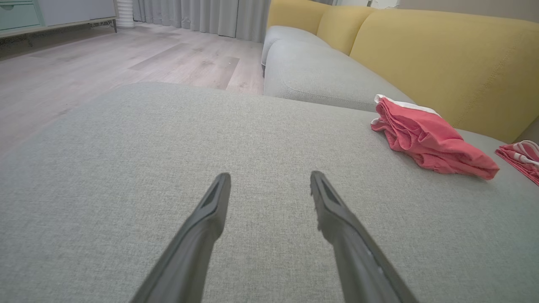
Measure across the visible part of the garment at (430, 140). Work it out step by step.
True size ≈ 20.7 cm
Edge pixels: (376, 107), (492, 178)
Size in the image = √((492 − 376)² + (178 − 107)²) = 136 px
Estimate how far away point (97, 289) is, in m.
0.142
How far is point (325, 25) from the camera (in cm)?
227.1
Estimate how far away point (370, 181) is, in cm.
26.5
